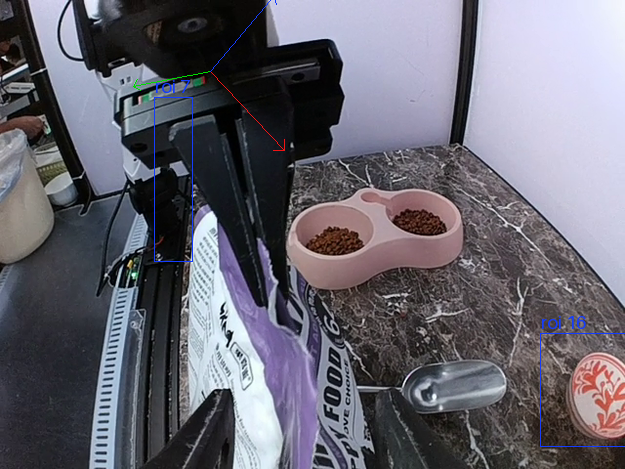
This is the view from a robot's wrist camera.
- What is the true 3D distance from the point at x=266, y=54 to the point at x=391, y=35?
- About 70.5 cm
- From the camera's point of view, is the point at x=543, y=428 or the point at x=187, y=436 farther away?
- The point at x=543, y=428
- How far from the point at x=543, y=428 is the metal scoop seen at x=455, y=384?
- About 14.7 cm
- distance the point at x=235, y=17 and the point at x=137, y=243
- About 61.2 cm
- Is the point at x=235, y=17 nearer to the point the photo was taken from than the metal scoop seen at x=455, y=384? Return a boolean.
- True
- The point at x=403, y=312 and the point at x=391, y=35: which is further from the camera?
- The point at x=391, y=35
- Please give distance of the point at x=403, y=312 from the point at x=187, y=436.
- About 42.0 cm
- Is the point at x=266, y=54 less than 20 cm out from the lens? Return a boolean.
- True
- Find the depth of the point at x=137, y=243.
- About 60.2 cm
